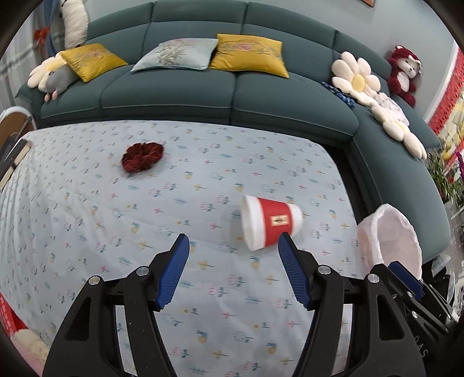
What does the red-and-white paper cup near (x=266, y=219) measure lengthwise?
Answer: 9.6 cm.
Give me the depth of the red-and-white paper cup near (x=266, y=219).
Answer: 24.8 cm.
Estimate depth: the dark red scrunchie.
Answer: 30.6 cm.
